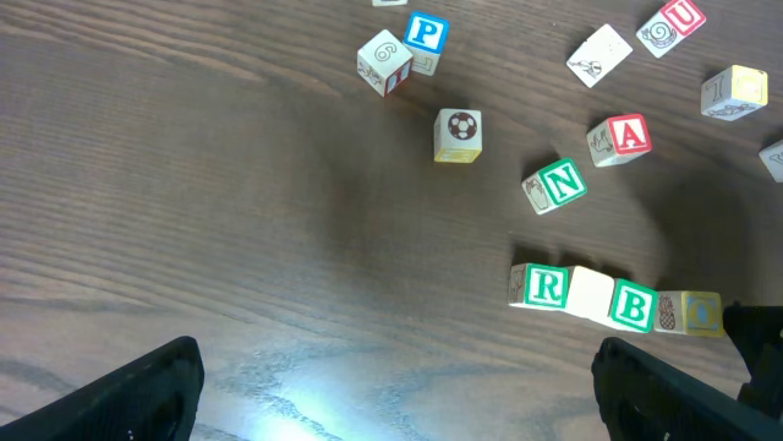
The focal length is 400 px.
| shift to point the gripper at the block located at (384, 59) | Left: 1 centimetre, then up: 5 centimetres |
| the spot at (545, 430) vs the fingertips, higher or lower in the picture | Lower |
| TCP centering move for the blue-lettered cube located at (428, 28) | Right: 3 centimetres, then up: 7 centimetres |
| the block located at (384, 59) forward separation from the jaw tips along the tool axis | 24 centimetres |
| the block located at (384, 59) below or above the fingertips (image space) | Above |
